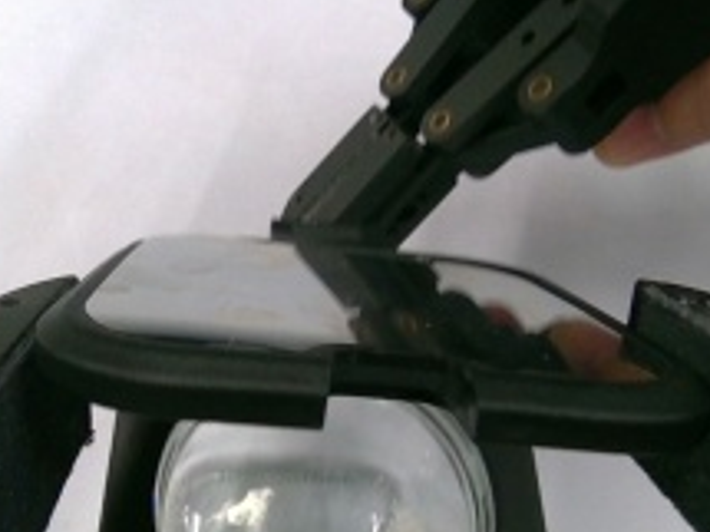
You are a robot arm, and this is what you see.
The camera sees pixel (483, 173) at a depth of 17cm.
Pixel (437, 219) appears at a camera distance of 26cm.
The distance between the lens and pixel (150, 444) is 10cm.
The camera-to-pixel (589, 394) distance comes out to 7cm.
